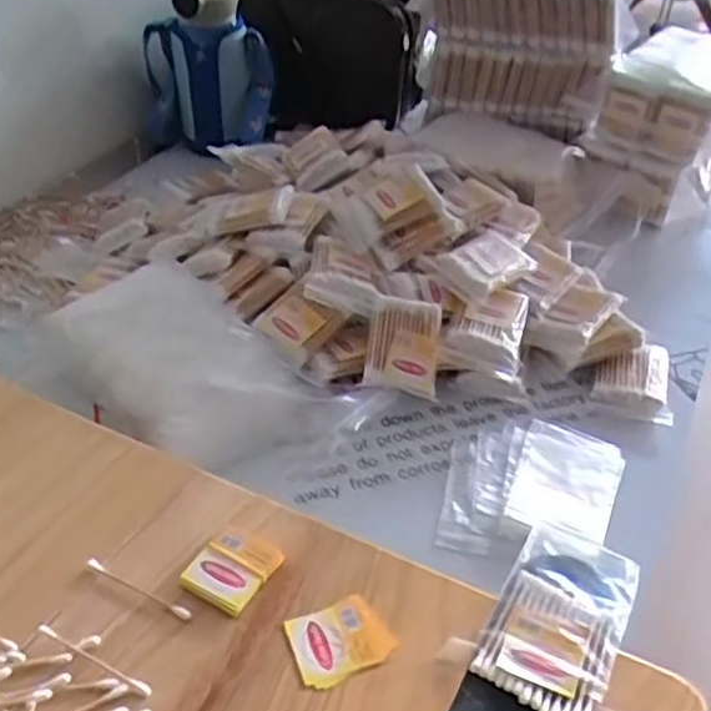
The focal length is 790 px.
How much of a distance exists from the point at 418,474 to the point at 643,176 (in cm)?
47.4

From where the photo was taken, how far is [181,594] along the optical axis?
1.462ft

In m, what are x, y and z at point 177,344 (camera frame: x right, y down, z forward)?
(-0.140, -0.008, 0.620)

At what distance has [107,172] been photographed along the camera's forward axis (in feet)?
3.180

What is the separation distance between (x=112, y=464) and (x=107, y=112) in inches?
22.36

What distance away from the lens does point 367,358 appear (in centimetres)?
64.9

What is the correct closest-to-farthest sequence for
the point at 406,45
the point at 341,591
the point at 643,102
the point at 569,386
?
the point at 341,591
the point at 569,386
the point at 643,102
the point at 406,45

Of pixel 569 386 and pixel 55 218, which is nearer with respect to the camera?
pixel 569 386

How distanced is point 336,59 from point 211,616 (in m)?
0.840

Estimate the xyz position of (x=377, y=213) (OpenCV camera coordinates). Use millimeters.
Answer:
(19, -126, 700)

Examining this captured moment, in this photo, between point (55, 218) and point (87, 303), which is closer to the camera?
point (87, 303)

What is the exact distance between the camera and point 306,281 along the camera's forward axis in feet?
2.169

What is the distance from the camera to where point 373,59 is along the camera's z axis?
104.2 centimetres

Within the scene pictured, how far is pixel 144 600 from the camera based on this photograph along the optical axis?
43.7 centimetres

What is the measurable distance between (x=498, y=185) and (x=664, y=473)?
34.0 cm

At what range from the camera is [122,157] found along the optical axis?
972 millimetres

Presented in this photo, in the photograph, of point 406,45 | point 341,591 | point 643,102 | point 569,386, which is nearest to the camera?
point 341,591

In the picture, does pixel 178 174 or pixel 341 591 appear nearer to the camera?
pixel 341 591

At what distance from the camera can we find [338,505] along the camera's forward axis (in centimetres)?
57.4

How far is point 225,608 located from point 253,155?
1.742ft

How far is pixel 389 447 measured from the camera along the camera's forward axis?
61.5 centimetres

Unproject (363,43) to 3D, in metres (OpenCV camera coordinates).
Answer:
(0.011, -0.409, 1.030)

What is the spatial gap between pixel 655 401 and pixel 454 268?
0.195 meters
